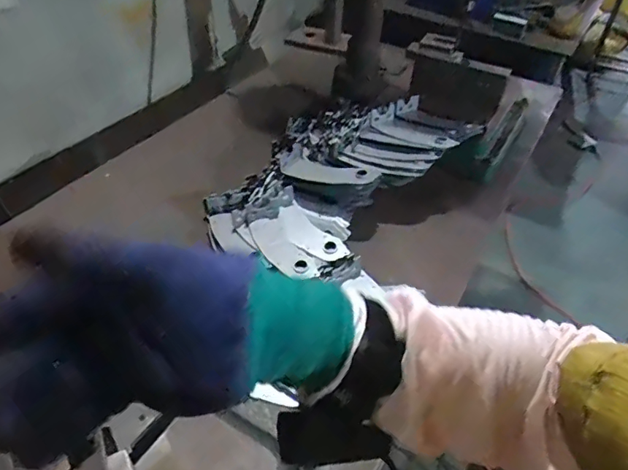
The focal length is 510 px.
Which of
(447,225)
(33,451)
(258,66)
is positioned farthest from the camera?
(258,66)

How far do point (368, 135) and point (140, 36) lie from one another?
91.2 centimetres

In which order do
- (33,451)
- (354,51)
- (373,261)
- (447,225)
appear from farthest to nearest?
(354,51) > (447,225) > (373,261) > (33,451)

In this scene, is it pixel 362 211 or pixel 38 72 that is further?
pixel 38 72

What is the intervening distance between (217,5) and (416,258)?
47.39 inches

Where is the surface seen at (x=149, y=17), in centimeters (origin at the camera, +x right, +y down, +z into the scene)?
(-49.9, -66.0, 153.6)

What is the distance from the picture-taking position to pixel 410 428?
0.994ft

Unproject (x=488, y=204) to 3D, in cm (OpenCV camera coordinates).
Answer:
(38.7, -6.7, 112.2)

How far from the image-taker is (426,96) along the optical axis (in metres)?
1.298

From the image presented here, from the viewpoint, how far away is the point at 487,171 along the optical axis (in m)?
1.077

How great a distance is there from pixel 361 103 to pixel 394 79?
0.432 ft

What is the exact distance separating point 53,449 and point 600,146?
109.23 inches

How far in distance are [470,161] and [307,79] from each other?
0.725 m

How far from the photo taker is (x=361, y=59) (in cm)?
120.6

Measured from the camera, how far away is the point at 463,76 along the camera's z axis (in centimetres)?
115.7

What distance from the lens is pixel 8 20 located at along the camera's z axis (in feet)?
4.044

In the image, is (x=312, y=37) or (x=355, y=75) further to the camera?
(x=312, y=37)

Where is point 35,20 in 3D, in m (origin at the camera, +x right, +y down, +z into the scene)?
(-0.706, -0.543, 1.285)

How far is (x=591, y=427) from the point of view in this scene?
0.924 ft

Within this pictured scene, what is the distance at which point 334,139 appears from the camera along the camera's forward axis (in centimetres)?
101.9

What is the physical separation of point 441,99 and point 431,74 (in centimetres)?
8.5

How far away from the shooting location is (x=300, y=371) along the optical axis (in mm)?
282

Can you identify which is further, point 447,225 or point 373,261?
point 447,225
